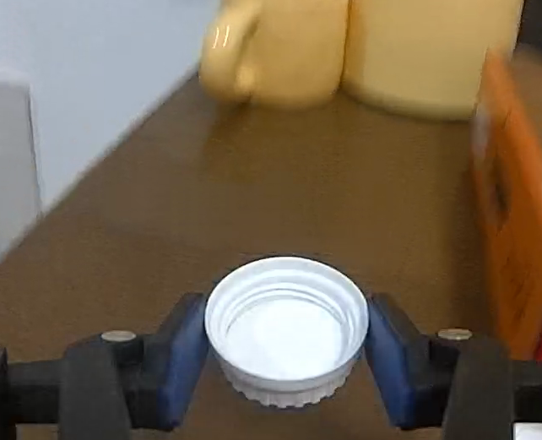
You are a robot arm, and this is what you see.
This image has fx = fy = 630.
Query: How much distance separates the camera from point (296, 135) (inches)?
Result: 15.7 inches
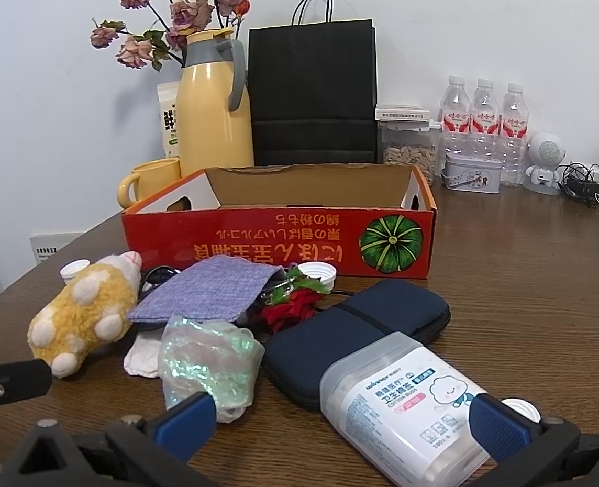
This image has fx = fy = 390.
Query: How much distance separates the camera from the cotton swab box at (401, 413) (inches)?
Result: 6.2 inches
